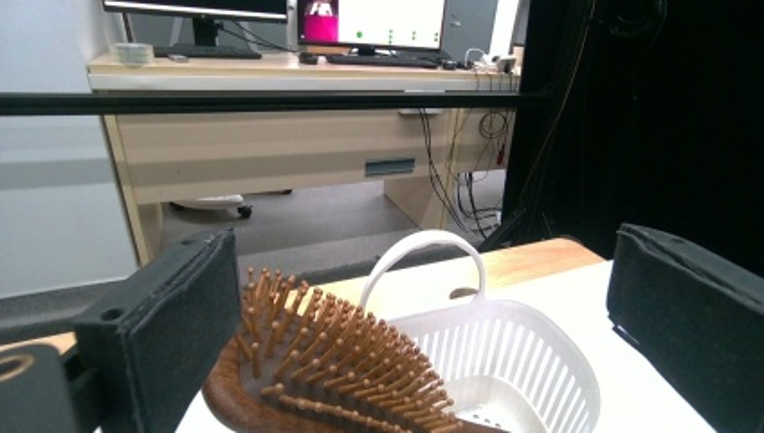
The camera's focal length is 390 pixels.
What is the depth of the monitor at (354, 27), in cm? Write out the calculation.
Real span ≈ 62.5 cm
Edge pixels: (296, 27), (442, 27)
Span in pixels = 442 − 296 = 146 px
Depth = focal length × real span ÷ span in pixels = 390 × 62.5 ÷ 146 = 167.0 cm
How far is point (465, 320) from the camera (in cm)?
27.2
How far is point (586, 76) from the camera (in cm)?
125.6
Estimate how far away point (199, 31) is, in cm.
150.5
